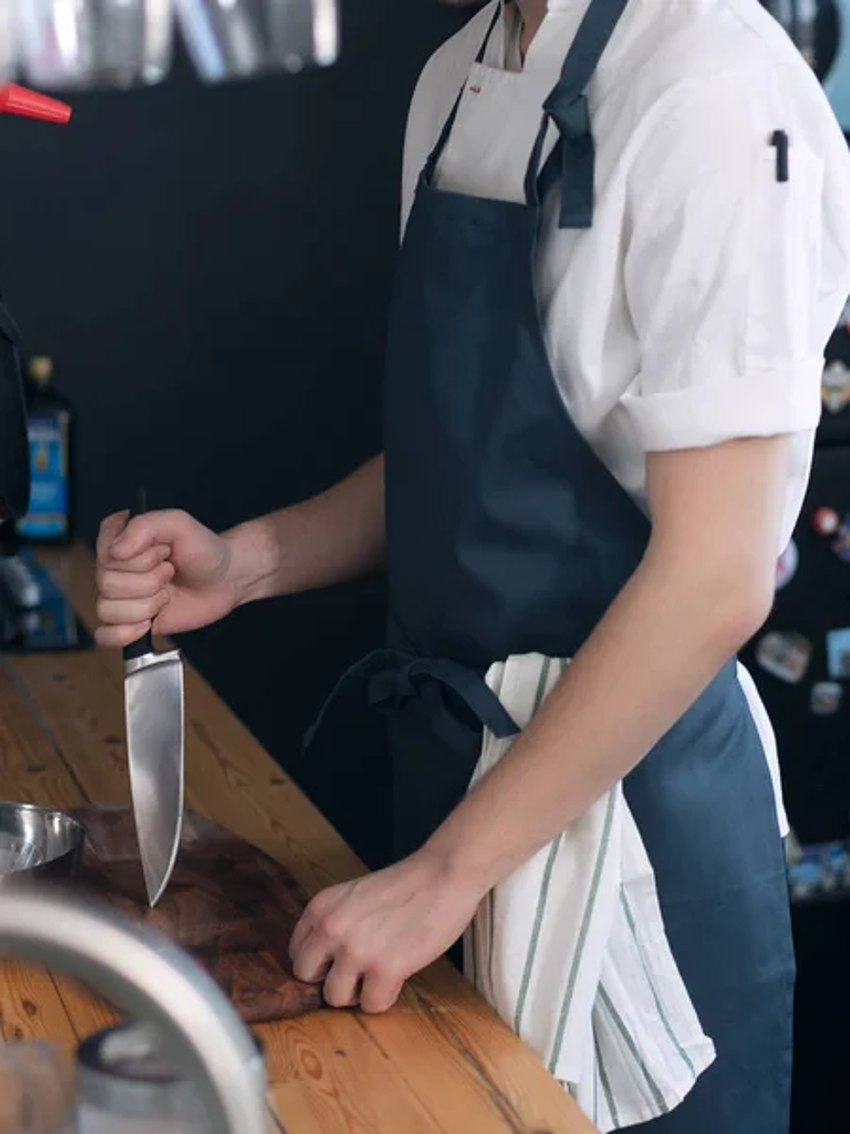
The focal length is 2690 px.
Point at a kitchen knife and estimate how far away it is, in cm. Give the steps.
Position in the image: (155, 751)
Edge pixels: (144, 494), (159, 898)
Span in pixels = √((159 - 144)² + (898 - 494)²) = 404 px
Physical span ≈ 30.6 cm
Distance = focal length × physical span / span in pixels = 2690 × 30.6 / 404 = 203.7 cm
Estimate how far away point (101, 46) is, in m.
3.268
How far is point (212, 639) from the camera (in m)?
3.523
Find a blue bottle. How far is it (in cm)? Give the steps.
Position in the image: (48, 460)
Edge pixels: (44, 358), (51, 543)
Span in pixels = √((51 - 44)² + (543 - 358)²) = 185 px
Physical span ≈ 22.3 cm
Distance = focal length × physical span / span in pixels = 2690 × 22.3 / 185 = 324.3 cm
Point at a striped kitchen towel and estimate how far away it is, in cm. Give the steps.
Position in the image: (586, 949)
Edge pixels: (507, 662), (635, 1123)
Span in pixels = √((635 - 507)² + (1123 - 662)²) = 478 px
Physical span ≈ 34.5 cm
Distance = focal length × physical span / span in pixels = 2690 × 34.5 / 478 = 194.2 cm
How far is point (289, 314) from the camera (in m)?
3.456
